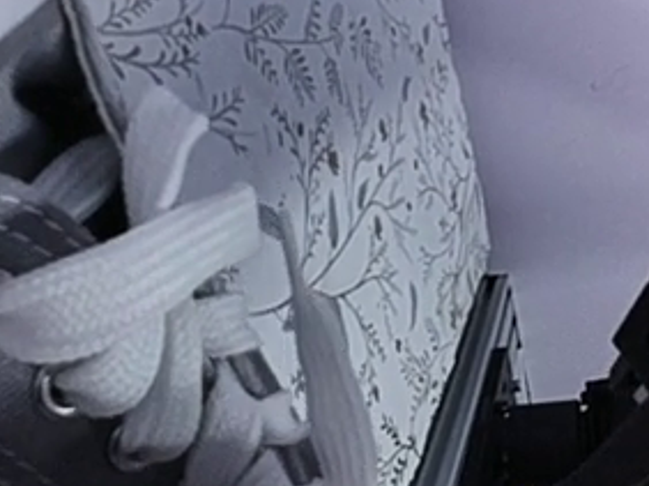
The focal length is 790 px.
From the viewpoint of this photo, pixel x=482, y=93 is 654 mm away.
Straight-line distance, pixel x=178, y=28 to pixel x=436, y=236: 281 mm.
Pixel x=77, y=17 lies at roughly 103 mm from the camera.
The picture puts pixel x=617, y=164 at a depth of 654 mm.
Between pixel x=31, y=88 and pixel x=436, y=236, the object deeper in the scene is pixel x=436, y=236.
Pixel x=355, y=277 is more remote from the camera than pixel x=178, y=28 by 112 mm.
